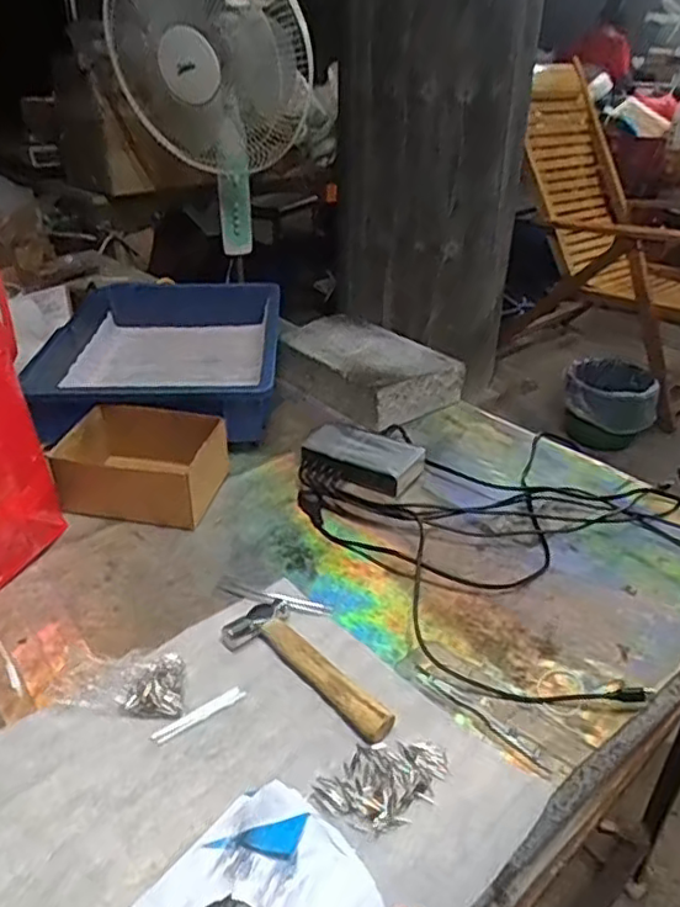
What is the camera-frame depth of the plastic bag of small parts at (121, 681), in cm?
54.2
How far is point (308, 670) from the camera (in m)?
0.544
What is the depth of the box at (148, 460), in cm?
75.3
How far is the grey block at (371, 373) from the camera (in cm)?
97.1
